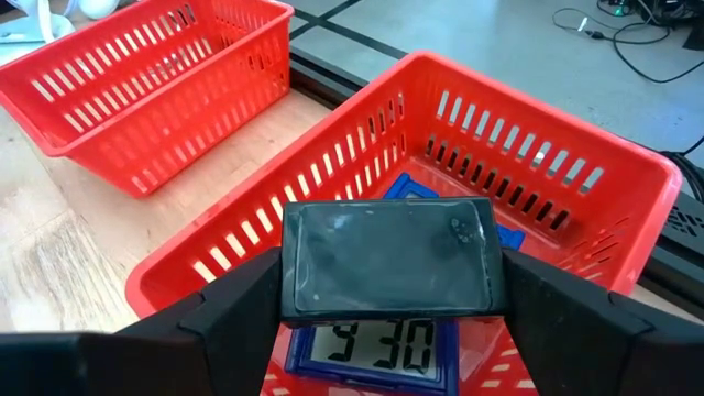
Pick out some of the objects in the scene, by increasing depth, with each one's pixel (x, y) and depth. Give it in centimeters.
blue digital timer: [417, 355], 12.4 cm
red plastic basket: [591, 202], 14.1 cm
red plastic basket: [135, 96], 25.8 cm

